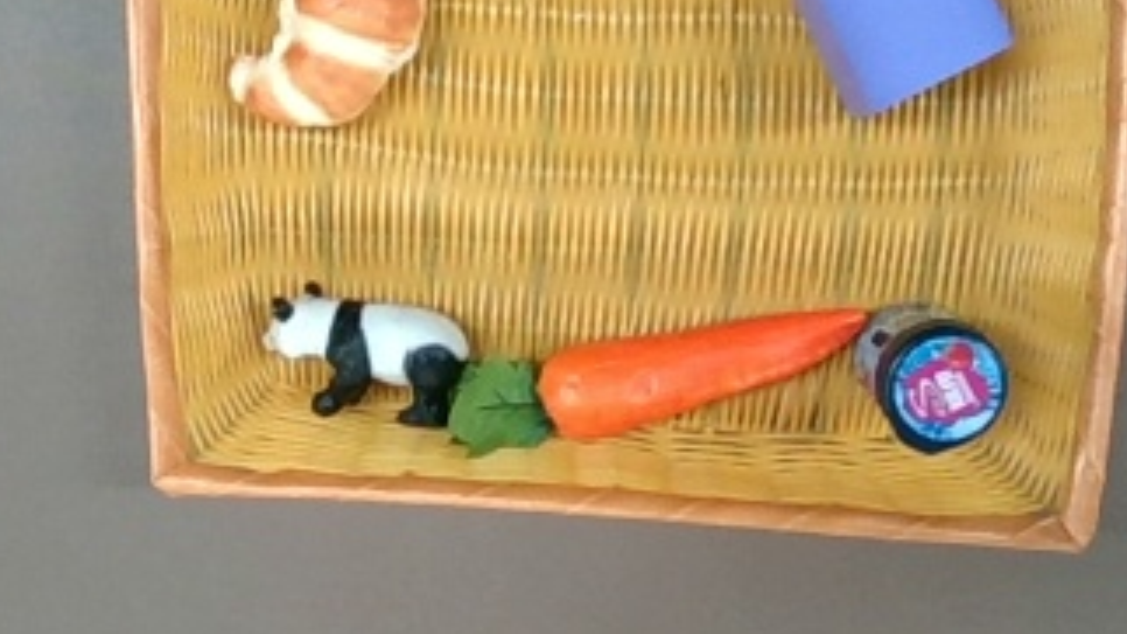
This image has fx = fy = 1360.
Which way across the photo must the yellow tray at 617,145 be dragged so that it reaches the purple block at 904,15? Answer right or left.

right

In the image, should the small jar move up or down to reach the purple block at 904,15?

up

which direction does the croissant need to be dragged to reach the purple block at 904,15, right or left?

right

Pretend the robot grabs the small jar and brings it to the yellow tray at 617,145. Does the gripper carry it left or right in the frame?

left

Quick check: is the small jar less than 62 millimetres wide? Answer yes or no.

yes

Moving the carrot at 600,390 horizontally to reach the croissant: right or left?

left

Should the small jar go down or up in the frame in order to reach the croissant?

up

